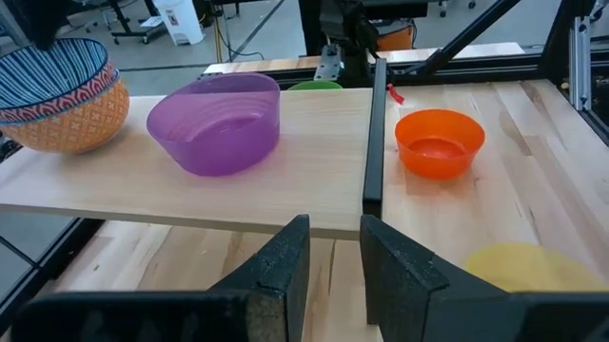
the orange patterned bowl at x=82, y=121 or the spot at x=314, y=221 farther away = The orange patterned bowl at x=82, y=121
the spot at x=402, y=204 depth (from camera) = 403 mm
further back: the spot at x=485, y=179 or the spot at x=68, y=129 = The spot at x=485, y=179
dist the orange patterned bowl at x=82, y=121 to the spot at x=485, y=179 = 472 mm
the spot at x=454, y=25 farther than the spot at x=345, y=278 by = 2554 mm
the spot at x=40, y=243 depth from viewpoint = 406 mm
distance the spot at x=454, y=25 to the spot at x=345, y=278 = 3268 mm
